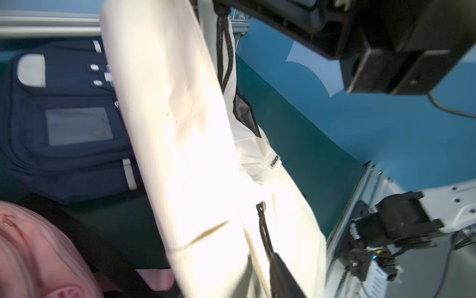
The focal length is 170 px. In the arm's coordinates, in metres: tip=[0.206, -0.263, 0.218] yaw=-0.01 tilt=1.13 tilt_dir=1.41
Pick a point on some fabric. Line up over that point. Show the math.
Fabric: pixel (149, 41)
Where the gripper would land: (195, 273)
Gap right in the image ≈ -0.057 m
Gap up in the image ≈ 0.058 m
Image right, in the arm's axes = (cos(yaw), sin(yaw)) = (cos(-0.01), sin(-0.01)) = (1.000, -0.010)
Image up, in the arm's axes = (-sin(yaw), cos(yaw)) = (0.010, 1.000)
Move = gap right * image right + gap up * image up = -0.057 * (1.000, -0.010) + 0.058 * (0.010, 1.000) = (-0.056, 0.059) m
Goal = tip + move = (0.206, -0.263) + (-0.056, 0.059) = (0.150, -0.204) m
Distance to move = sqrt((-0.056)^2 + 0.059^2) = 0.081 m
Lined up before the move (within 0.02 m)? 0.081 >= 0.02, so no
